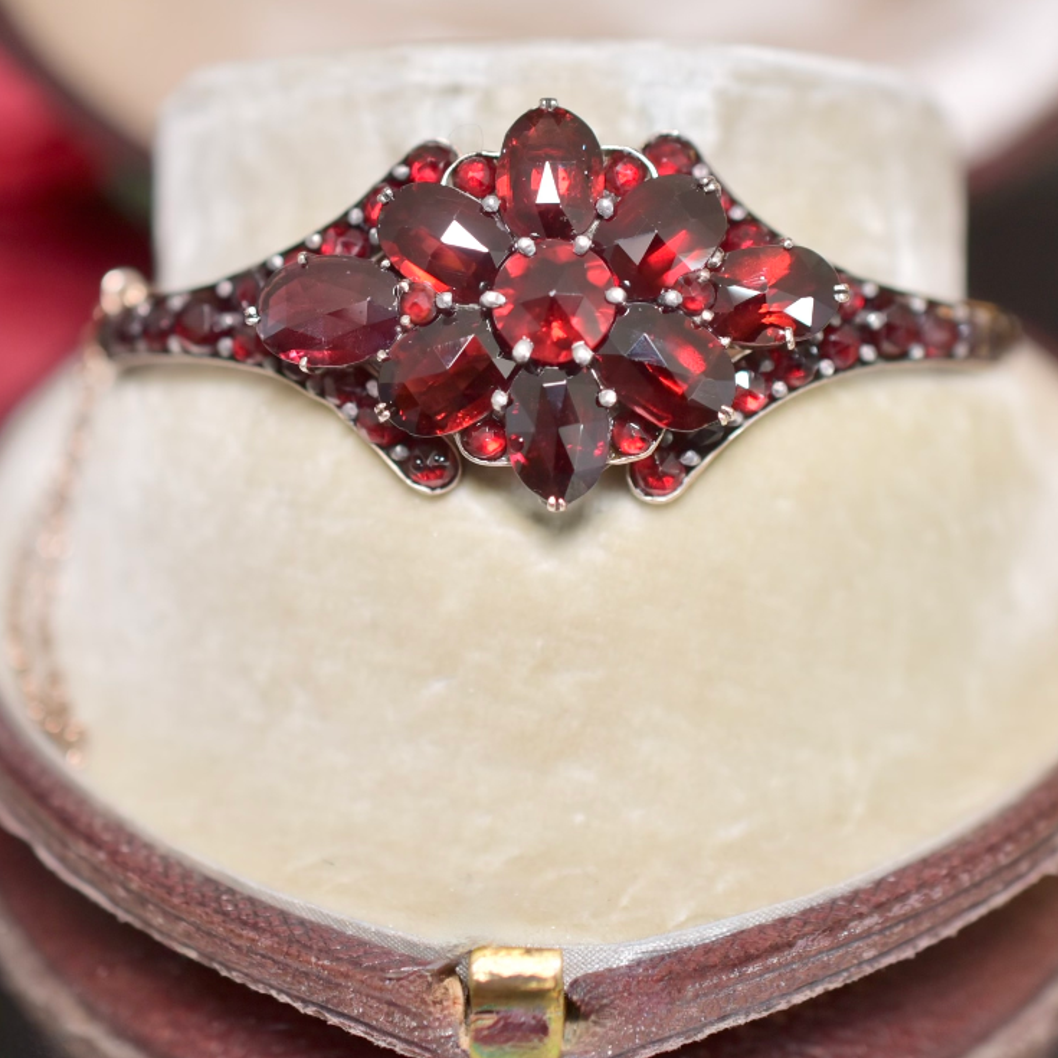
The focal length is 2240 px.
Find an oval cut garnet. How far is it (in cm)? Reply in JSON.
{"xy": [328, 313], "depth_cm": 14.6}
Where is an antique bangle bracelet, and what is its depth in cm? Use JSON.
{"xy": [546, 314], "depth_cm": 14.3}
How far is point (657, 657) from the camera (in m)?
0.148
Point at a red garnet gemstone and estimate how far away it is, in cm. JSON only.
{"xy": [665, 367], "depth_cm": 14.3}
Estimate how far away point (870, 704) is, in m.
0.154
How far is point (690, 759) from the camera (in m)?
0.148
